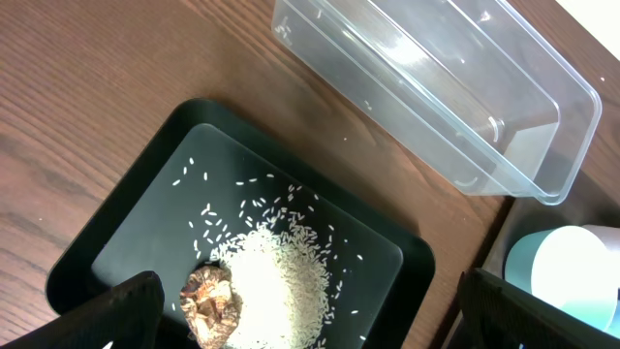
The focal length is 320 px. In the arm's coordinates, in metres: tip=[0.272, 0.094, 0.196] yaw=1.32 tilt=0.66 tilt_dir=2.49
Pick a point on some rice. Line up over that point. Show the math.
Rice: at (281, 281)
Where the gripper would land: (246, 243)
Error right in the picture ~ 0.033 m
Error up in the picture ~ -0.035 m
Picture right, in the arm's axes = (cos(yaw), sin(yaw)) = (cos(1.32), sin(1.32)) = (0.248, 0.969)
Picture up, in the arm's axes = (-sin(yaw), cos(yaw)) = (-0.969, 0.248)
Move = error right * picture right + error up * picture up = 0.033 * (0.248, 0.969) + (-0.035) * (-0.969, 0.248) = (0.042, 0.023) m
Target = tip + move = (0.272, 0.094) + (0.042, 0.023) = (0.314, 0.117) m
Length of the move = sqrt(0.042**2 + 0.023**2) = 0.048 m
Lined up to begin with (within 0.02 m)? 0.048 >= 0.02, so no
